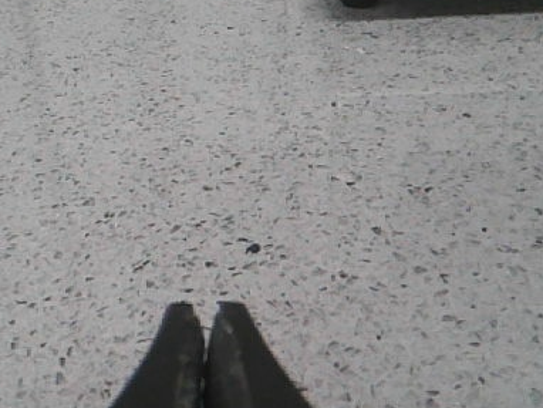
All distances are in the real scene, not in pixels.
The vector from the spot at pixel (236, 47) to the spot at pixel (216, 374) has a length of 0.224m.
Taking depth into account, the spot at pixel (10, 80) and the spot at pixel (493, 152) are 0.188m apart.
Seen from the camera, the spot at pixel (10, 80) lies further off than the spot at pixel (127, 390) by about 0.195m.
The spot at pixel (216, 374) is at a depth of 0.091m.
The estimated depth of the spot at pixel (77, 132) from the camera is 0.248m.
